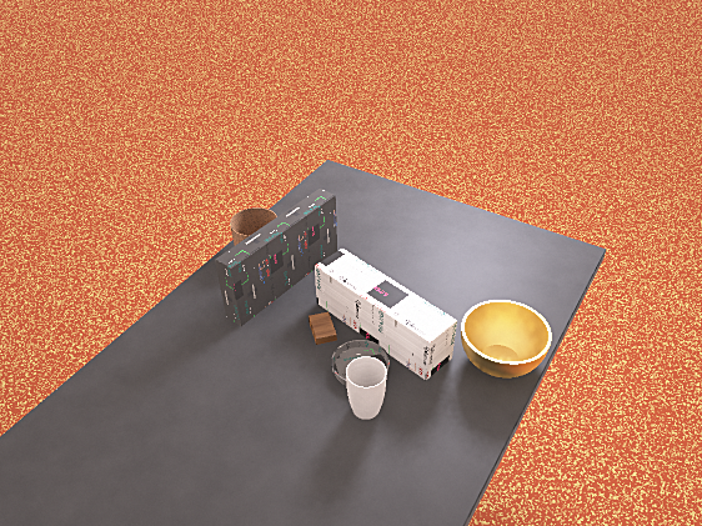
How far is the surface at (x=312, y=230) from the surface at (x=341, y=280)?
13.7cm
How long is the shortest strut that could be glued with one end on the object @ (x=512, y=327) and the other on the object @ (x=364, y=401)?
13.5cm
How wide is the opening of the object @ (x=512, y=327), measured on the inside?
12.5cm
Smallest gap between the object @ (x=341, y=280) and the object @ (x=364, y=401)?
7.3cm
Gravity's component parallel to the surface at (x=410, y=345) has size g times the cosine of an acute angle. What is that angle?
0 deg
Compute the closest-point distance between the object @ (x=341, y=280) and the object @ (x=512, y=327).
0.8cm
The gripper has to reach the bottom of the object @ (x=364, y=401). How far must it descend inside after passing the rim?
7.3cm
